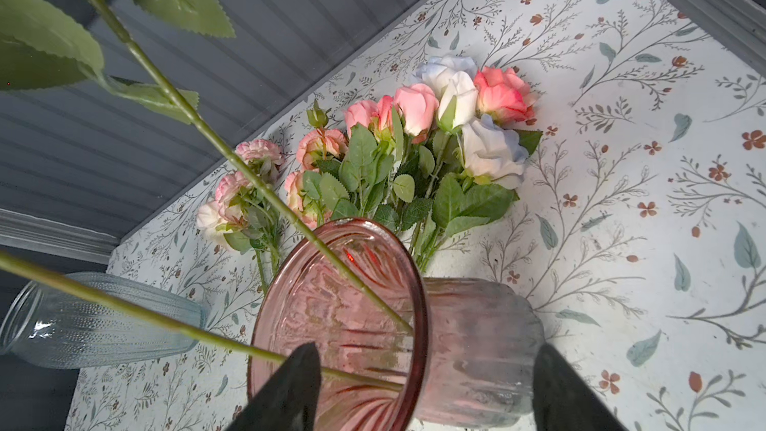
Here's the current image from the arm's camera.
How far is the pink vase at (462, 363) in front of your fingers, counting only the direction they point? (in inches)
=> Around 2.5 inches forward.
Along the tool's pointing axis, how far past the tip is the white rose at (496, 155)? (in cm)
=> That'd be 23.5 centimeters.
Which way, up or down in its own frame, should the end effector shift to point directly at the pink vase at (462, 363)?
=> To aim directly at the pink vase at (462, 363), the end effector must shift, in its own frame, down.
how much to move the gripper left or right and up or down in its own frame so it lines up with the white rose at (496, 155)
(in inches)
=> The gripper should go 2.8 inches right and 2.0 inches down.
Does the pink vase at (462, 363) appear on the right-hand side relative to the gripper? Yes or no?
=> yes
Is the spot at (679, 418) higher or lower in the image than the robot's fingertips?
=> The spot at (679, 418) is lower in the image.
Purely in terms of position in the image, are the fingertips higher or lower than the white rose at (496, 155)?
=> The fingertips are lower in the image.
